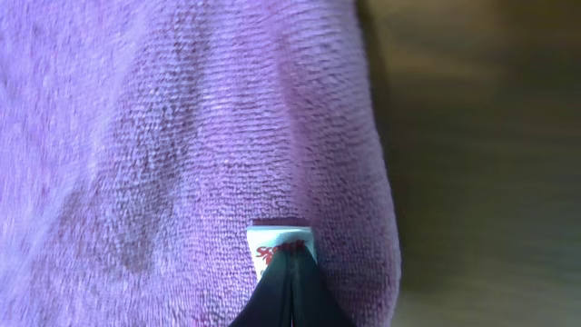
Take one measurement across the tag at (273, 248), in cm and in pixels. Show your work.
Physical span ≈ 2.1 cm
Edge pixels: (251, 254), (313, 238)
Span in pixels = √((313 − 251)² + (254 − 238)²) = 64 px
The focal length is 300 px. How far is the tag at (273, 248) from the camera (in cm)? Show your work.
Distance = focal length × physical span / span in pixels = 300 × 2.1 / 64 = 9.8 cm
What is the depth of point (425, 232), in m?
0.088
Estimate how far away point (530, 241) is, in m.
0.083
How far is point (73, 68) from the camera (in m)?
0.103
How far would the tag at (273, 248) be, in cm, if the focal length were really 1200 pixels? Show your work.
Distance = focal length × physical span / span in pixels = 1200 × 2.1 / 64 = 39.4 cm
